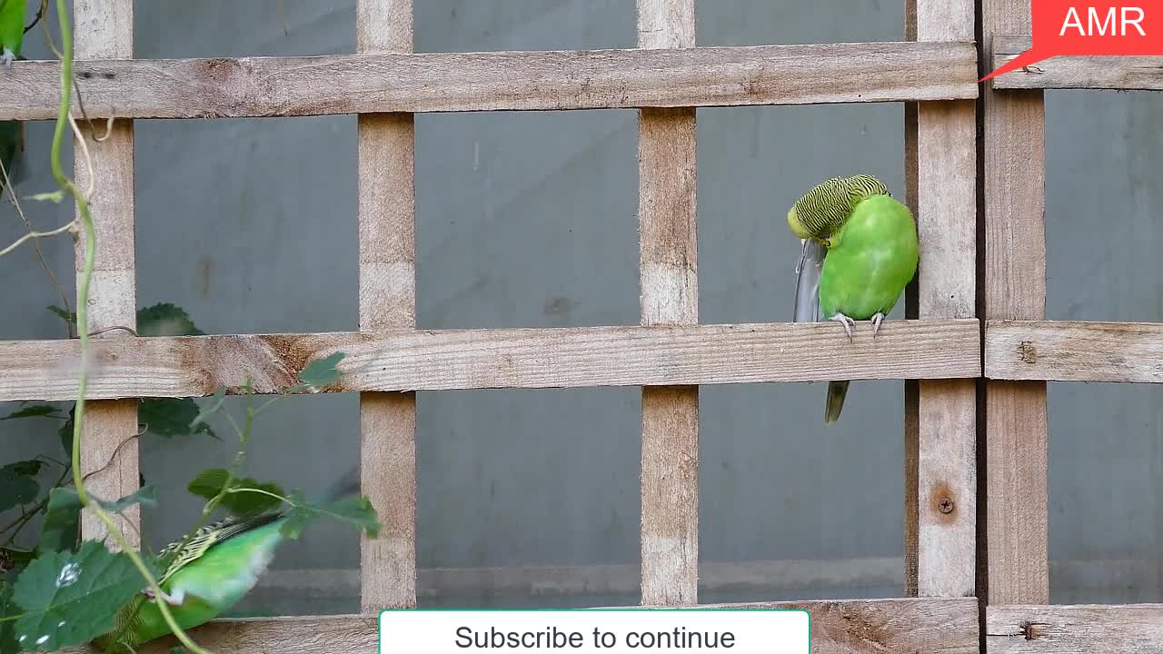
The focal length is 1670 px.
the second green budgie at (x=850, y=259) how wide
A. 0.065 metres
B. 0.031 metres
A. 0.065 metres

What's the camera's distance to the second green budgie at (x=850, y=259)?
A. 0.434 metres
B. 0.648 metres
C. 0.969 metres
C. 0.969 metres

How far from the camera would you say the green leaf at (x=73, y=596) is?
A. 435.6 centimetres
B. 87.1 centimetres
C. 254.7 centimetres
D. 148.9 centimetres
B. 87.1 centimetres

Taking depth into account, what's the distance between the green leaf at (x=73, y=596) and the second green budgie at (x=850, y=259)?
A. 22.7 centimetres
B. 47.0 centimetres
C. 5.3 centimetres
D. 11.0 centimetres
B. 47.0 centimetres

